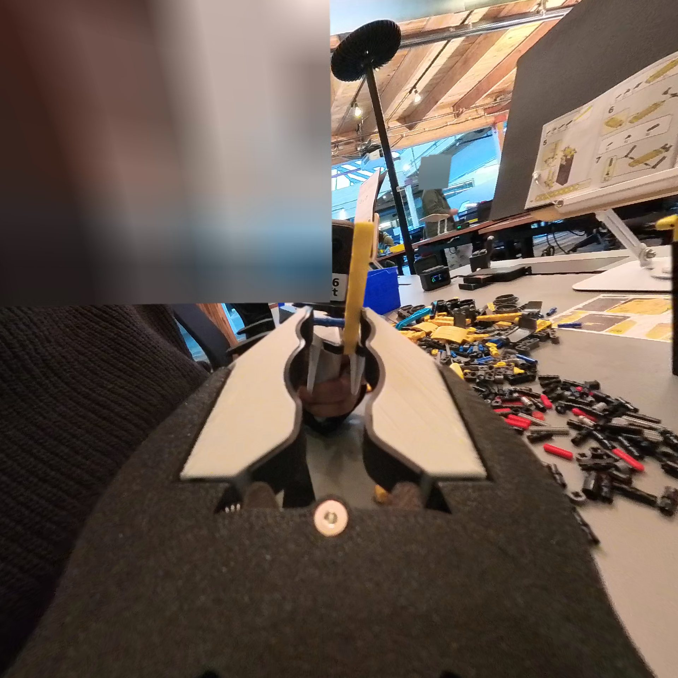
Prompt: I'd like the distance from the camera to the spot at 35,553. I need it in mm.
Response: 142 mm.

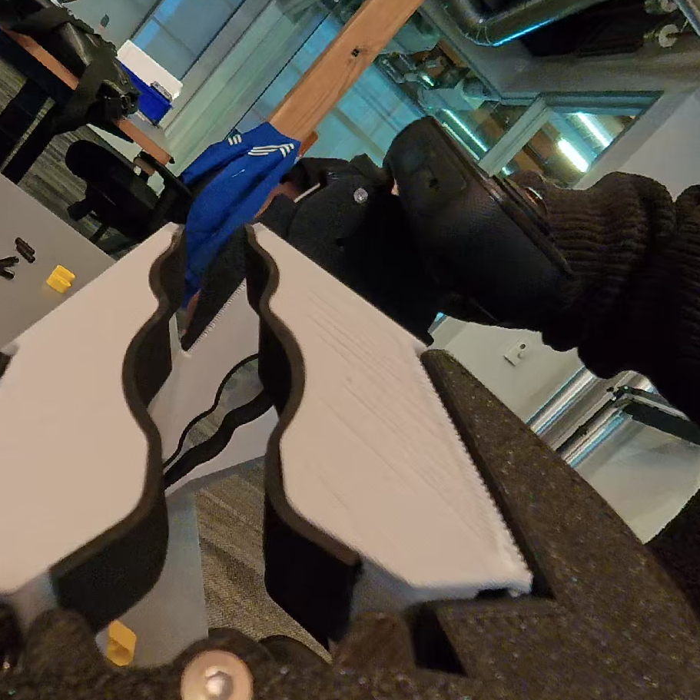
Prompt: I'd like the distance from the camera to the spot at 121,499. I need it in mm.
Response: 70 mm.

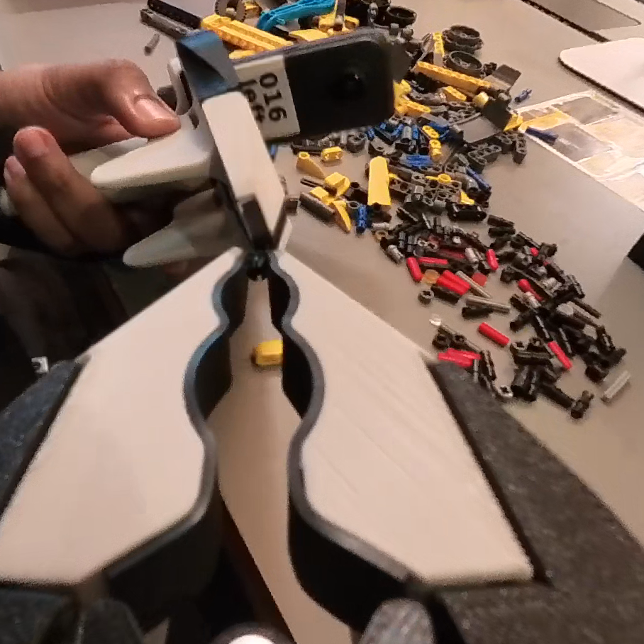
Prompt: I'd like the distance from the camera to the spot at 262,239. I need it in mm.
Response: 158 mm.

